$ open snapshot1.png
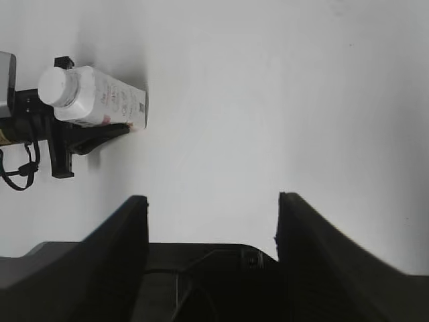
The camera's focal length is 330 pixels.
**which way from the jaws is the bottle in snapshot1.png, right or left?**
left

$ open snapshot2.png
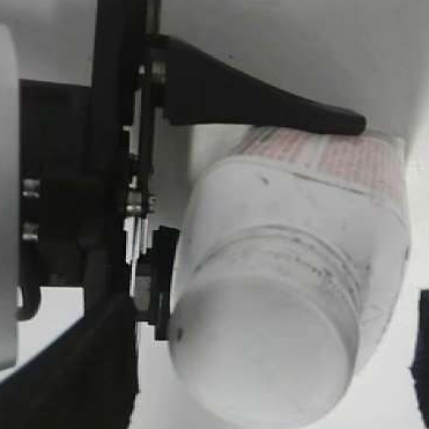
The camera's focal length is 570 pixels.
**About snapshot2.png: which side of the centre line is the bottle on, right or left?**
right

